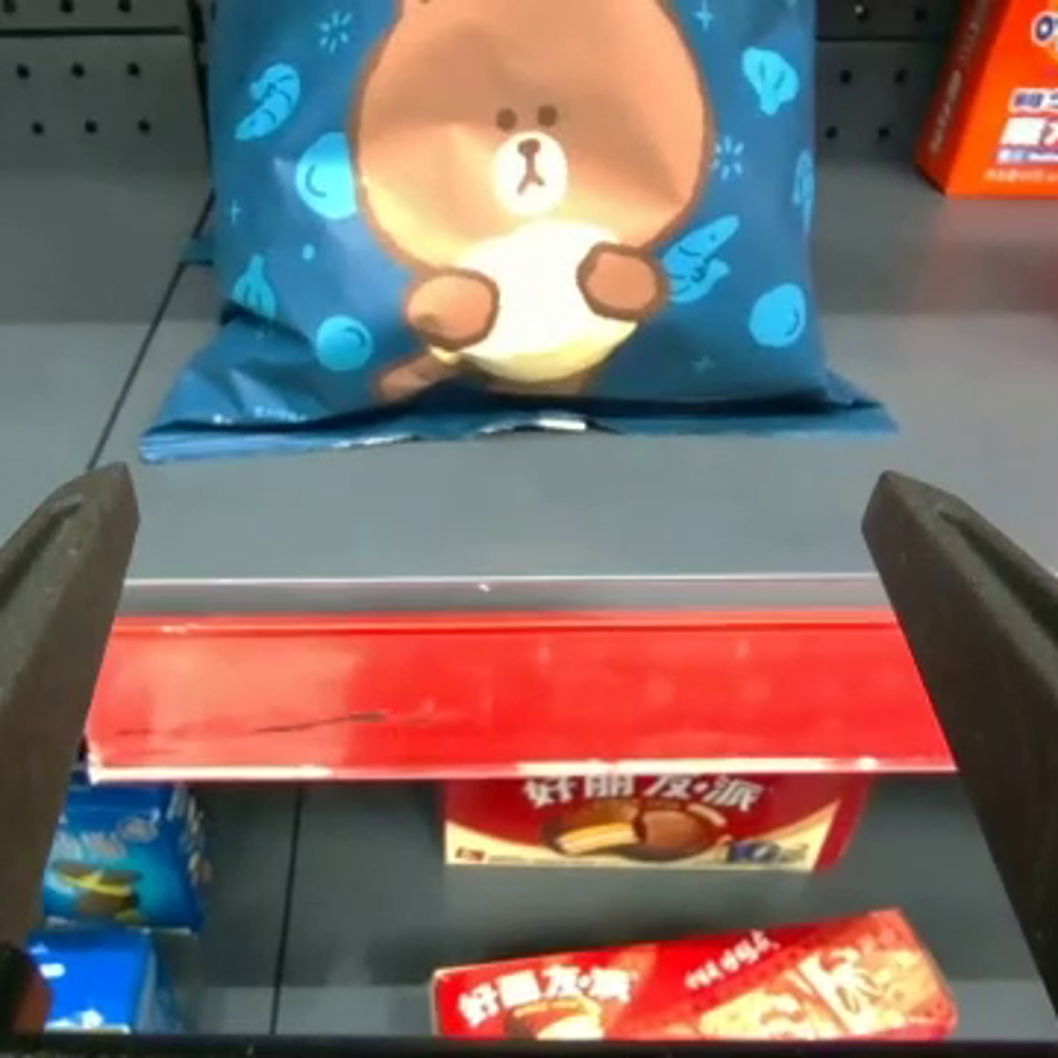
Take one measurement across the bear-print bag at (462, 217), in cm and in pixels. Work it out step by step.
Physical size ≈ 16.2 cm
Edges: (211, 229), (813, 202)
Apparent size = √((813 − 211)² + (229 − 202)²) = 603 px
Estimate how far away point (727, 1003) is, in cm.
43.9
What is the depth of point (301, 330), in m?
0.243
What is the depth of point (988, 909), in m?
0.578
